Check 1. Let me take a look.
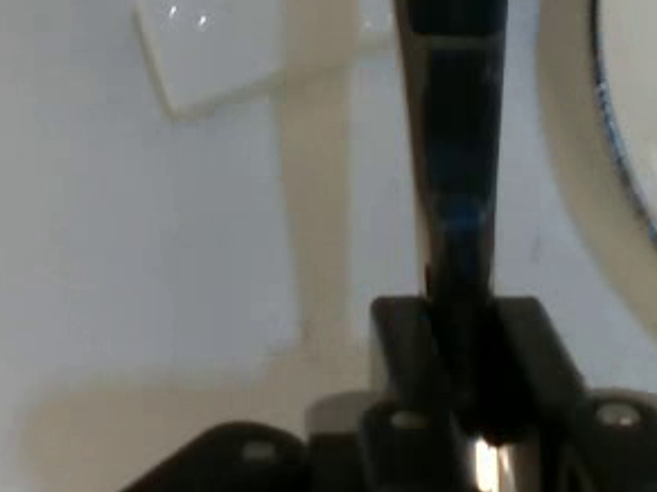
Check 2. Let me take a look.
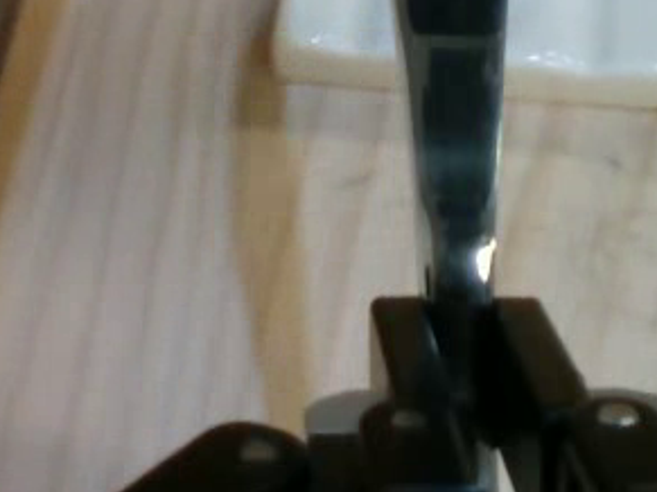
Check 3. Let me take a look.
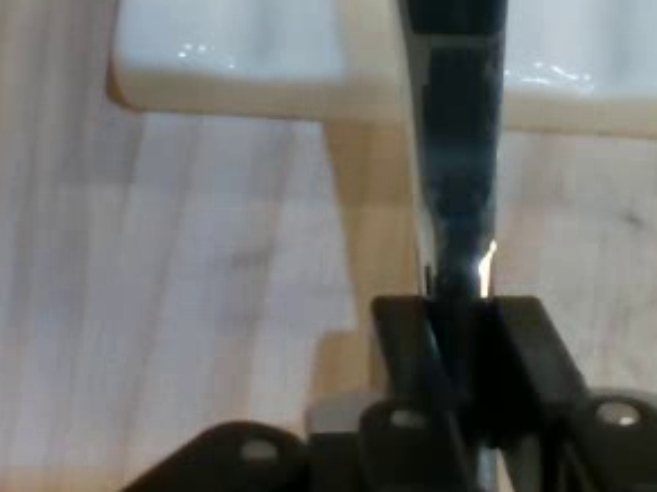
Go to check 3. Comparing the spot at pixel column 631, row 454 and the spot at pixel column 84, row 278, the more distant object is the spot at pixel column 84, row 278.
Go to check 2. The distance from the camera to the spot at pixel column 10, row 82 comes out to 38.2 cm.
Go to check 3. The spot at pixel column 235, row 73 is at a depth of 23.6 cm.
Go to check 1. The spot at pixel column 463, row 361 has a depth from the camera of 18.1 cm.
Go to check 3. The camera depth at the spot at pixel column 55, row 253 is 24.8 cm.
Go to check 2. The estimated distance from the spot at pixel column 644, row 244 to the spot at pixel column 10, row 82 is 17.9 cm.
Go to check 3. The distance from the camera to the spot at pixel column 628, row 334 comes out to 24.7 cm.
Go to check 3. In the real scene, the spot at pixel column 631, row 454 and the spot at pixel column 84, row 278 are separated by 13.5 cm, point to point.
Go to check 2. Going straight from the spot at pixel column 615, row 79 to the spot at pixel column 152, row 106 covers 12.5 cm.
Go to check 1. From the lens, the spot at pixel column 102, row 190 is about 32.9 cm away.
